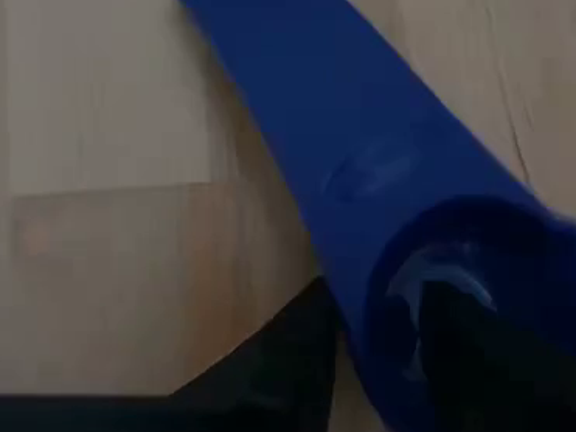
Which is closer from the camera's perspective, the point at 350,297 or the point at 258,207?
the point at 350,297

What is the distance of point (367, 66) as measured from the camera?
0.349ft

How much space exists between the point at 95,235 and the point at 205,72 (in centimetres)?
4.3

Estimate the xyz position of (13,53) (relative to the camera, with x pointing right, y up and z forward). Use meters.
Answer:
(-0.057, 0.034, 0.111)

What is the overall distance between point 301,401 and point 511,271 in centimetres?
6.2

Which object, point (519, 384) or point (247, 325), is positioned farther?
point (247, 325)

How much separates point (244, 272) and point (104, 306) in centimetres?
2.8

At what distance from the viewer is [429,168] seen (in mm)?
98

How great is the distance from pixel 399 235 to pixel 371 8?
0.064m

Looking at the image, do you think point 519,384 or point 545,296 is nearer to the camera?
point 519,384

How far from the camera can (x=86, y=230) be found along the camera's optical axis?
0.106m

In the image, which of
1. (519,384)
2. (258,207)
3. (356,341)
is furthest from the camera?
(258,207)

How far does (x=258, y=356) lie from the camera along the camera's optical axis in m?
0.070

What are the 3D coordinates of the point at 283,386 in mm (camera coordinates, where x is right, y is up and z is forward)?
(0, -21, 61)

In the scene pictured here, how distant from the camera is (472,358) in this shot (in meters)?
0.072

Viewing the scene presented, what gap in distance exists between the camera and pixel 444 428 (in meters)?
0.086

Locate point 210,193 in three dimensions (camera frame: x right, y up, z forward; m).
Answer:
(-0.016, 0.005, 0.111)

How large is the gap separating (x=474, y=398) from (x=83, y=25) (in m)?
0.108

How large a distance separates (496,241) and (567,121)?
5.1 centimetres

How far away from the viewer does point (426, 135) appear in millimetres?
100

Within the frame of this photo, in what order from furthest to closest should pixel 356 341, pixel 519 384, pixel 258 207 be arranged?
pixel 258 207
pixel 356 341
pixel 519 384

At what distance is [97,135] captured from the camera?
0.362ft

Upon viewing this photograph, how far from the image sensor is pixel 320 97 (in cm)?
10.4
